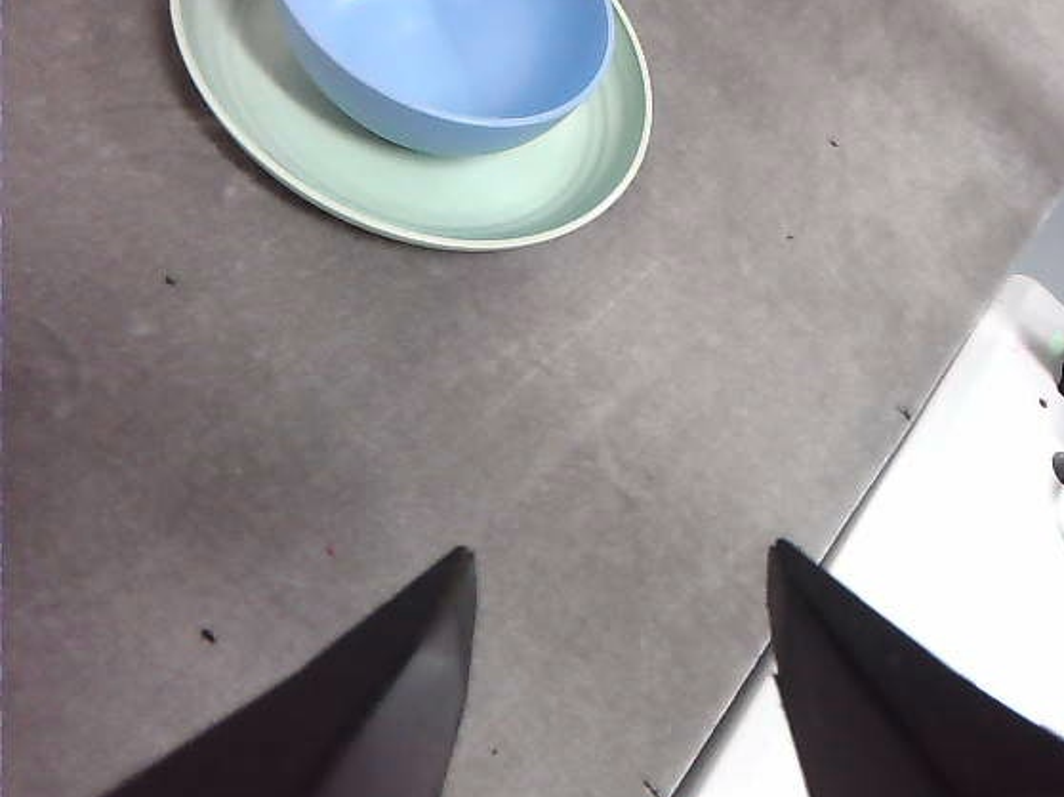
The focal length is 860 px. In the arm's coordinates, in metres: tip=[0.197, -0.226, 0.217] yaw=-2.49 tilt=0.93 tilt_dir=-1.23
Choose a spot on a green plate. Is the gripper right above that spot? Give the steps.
Green plate: pixel (519, 197)
Spot straight below the gripper: (404, 728)
Gap right in the picture ≈ 0.023 m
Gap up in the picture ≈ 0.215 m
Picture right, in the arm's axes = (cos(yaw), sin(yaw)) = (cos(-2.49), sin(-2.49)) = (-0.795, -0.606)
Picture up, in the arm's axes = (-sin(yaw), cos(yaw)) = (0.606, -0.795)
Move = gap right · picture right + gap up · picture up = 0.023 · (-0.795, -0.606) + 0.215 · (0.606, -0.795) = (0.112, -0.185) m
Goal = tip + move = (0.197, -0.226) + (0.112, -0.185) = (0.309, -0.411) m
Length of the move = √(0.112² + (-0.185)²) = 0.216 m
Lined up (within 0.02 m)? 0.216 ≥ 0.02, so no
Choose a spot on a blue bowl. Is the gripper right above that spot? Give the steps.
Blue bowl: pixel (450, 25)
Spot straight below the gripper: (404, 728)
Gap right in the picture ≈ -0.017 m (as if seen from straight overhead; perspective puts the point's pixel right of the landing spot)
Gap up in the picture ≈ 0.293 m
Picture right, in the arm's axes = (cos(yaw), sin(yaw)) = (cos(-2.49), sin(-2.49)) = (-0.795, -0.606)
Picture up, in the arm's axes = (-sin(yaw), cos(yaw)) = (0.606, -0.795)
Move = gap right · picture right + gap up · picture up = -0.017 · (-0.795, -0.606) + 0.293 · (0.606, -0.795) = (0.191, -0.223) m
Goal = tip + move = (0.197, -0.226) + (0.191, -0.223) = (0.388, -0.449) m
Length of the move = √(0.191² + (-0.223)²) = 0.294 m
Lined up (within 0.02 m)? 0.294 ≥ 0.02, so no
